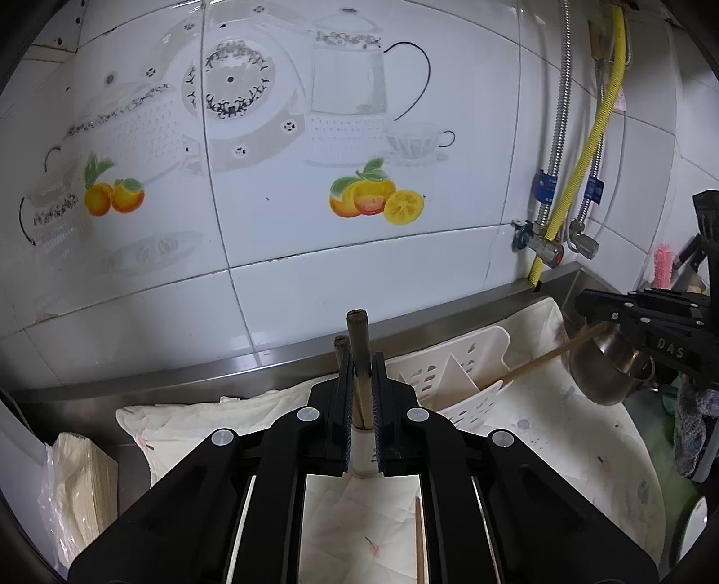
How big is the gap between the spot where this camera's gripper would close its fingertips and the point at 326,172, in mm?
165

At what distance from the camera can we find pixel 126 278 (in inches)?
7.50

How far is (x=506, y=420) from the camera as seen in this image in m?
0.329

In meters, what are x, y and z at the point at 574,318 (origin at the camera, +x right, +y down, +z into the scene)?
(0.487, 0.064, 0.498)

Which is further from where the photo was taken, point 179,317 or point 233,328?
point 233,328

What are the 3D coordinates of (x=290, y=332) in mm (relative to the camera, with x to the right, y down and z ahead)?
(-80, 47, 301)

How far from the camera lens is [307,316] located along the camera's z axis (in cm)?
29.8

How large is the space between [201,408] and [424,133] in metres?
0.367

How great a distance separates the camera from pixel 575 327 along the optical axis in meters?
0.471

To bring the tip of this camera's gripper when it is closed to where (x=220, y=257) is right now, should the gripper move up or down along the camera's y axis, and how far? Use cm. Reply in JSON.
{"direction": "up", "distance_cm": 6.4}

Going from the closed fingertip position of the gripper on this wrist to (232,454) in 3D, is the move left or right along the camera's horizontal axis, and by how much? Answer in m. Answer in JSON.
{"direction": "left", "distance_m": 0.032}

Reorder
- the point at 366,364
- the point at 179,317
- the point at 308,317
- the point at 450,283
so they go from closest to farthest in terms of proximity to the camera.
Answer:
1. the point at 366,364
2. the point at 179,317
3. the point at 308,317
4. the point at 450,283

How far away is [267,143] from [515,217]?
328 mm

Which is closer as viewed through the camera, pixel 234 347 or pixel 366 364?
pixel 366 364

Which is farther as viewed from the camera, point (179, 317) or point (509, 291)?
point (509, 291)

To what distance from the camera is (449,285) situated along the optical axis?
36.0cm

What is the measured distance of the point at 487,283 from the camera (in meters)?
0.392

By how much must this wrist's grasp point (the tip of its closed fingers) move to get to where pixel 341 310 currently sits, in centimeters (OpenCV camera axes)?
(-2.3, -1.2, 18.2)

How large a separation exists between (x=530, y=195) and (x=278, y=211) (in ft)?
1.096

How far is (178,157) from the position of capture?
162 mm

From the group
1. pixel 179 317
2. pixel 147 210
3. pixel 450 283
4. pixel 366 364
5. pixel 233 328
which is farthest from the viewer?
pixel 450 283

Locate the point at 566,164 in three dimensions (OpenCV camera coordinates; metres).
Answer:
(0.322, -0.199, 0.314)

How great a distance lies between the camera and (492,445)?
0.057m

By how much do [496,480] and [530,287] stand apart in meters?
0.448

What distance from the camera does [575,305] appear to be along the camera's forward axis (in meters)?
0.169

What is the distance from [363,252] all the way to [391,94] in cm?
15.8

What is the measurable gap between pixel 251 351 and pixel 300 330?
6.3 cm
